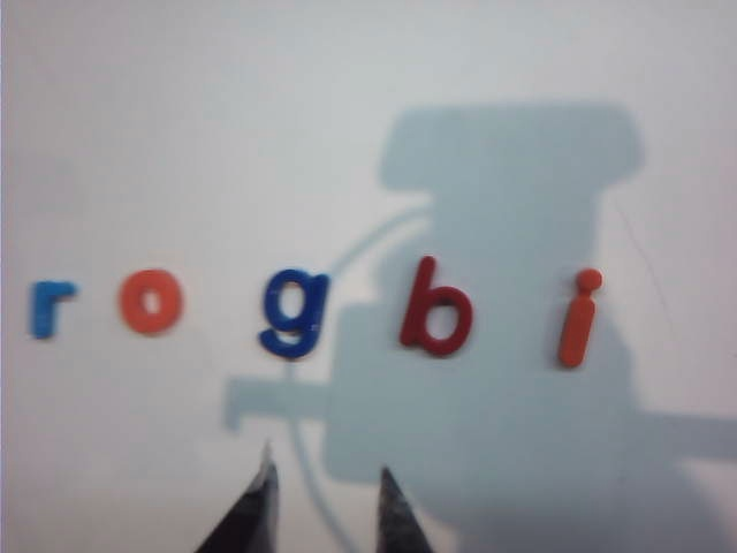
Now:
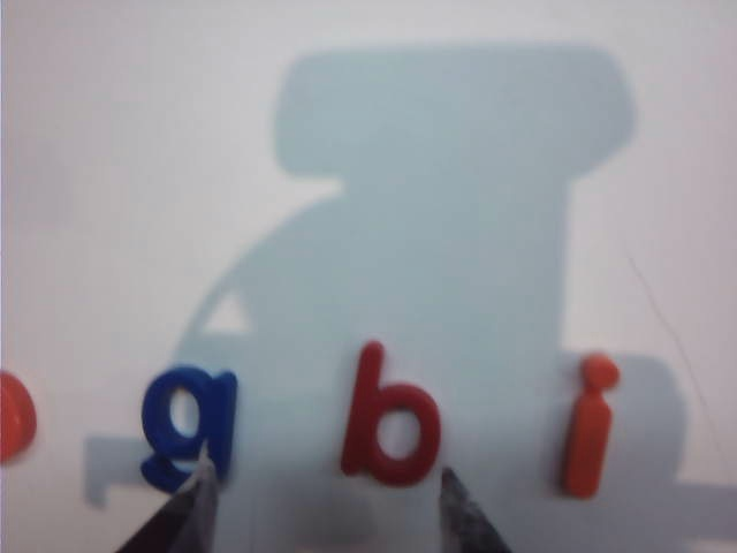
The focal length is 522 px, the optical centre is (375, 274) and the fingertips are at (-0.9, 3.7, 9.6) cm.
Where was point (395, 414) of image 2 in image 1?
[440, 308]
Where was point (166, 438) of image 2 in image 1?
[278, 317]
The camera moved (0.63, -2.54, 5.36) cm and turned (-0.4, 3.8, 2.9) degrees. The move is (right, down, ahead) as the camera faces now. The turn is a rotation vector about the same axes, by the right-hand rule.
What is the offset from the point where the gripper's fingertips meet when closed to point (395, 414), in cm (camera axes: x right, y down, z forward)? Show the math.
In image 1: (440, 308)
Lens distortion: small
With the camera's turn undone = (440, 308) rotated by (0.4, -3.8, -2.9) degrees = (407, 302)
Shift in y = 302 - 414 = -112 px
Pixels from centre = 302 - 274 = 28 px
Depth = (focal length * move down - pixels from centre * move ahead) / shift = (522 * (-2.54) - 28 * 5.36) / (-112) = (-1325.88 - 150.08) / (-112) = -1475.96 / (-112) = 13.2 cm
Right of the camera = (x - centre x) * depth / focal length = (395 - 375) * 13.2 / 522 = 0.5 cm
Down from the camera = (y - centre y) * depth / focal length = (414 - 274) * 13.2 / 522 = 3.5 cm
From the fingertips = (right, down, depth) - fingertips = (0.5, 3.5, 13.2) - (-0.9, 3.7, 9.6) = (1.4, -0.2, 3.6) cm
Would the fingertips close on that exact spot? no
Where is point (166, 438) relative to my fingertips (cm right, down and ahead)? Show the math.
In image 1: (278, 317)
Lens distortion: small
With the camera's turn undone = (278, 317) rotated by (0.4, -3.8, -2.9) degrees = (244, 320)
Shift in y = 320 - 438 = -118 px
Pixels from centre = 320 - 274 = 46 px
Depth = (focal length * move down - pixels from centre * move ahead) / shift = (522 * (-2.54) - 46 * 5.36) / (-118) = (-1325.88 - 246.56) / (-118) = -1572.44 / (-118) = 13.3 cm
Right of the camera = (x - centre x) * depth / focal length = (166 - 375) * 13.3 / 522 = -5.3 cm
Down from the camera = (y - centre y) * depth / focal length = (438 - 274) * 13.3 / 522 = 4.2 cm
From the fingertips = (right, down, depth) - fingertips = (-5.3, 4.2, 13.3) - (-0.9, 3.7, 9.6) = (-4.4, 0.5, 3.7) cm
Would the fingertips close on that exact spot? no
